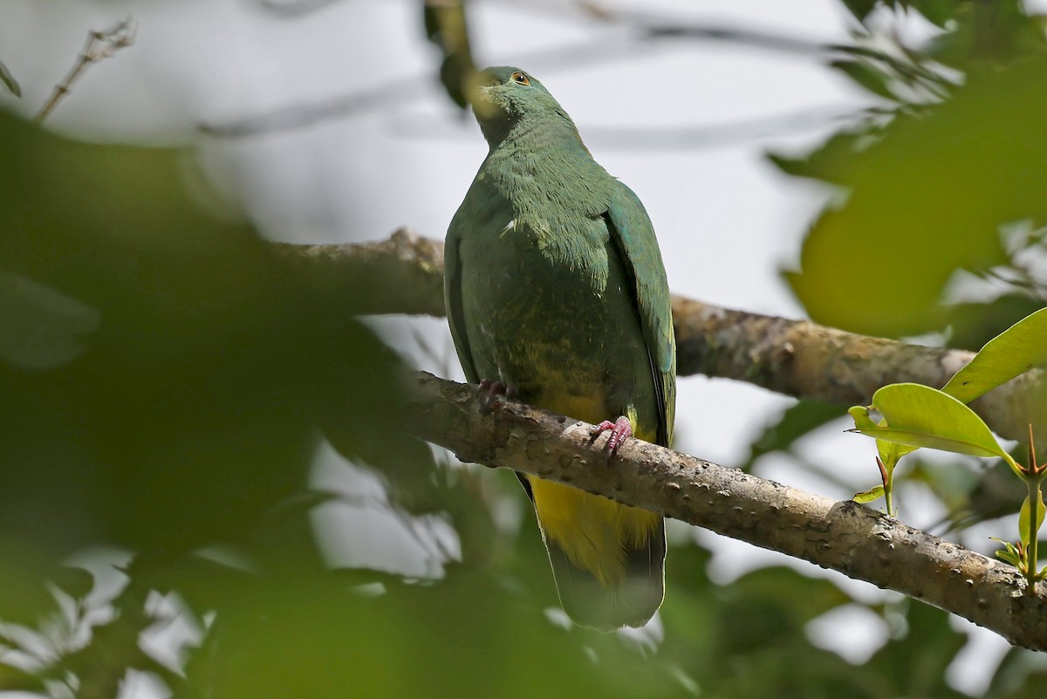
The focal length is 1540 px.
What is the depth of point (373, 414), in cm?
38.7
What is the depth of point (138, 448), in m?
0.371
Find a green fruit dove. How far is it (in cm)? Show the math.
Pixel: (565, 331)
Opposite edges: (507, 67), (628, 624)
Span in the image = sqrt((628 - 507)**2 + (624 - 67)**2) = 570 px
Actual span ~ 31.0 cm
Distance from the camera = focal length * actual span / span in the image = 1540 * 31.0 / 570 = 83.8 cm
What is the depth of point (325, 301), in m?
0.381
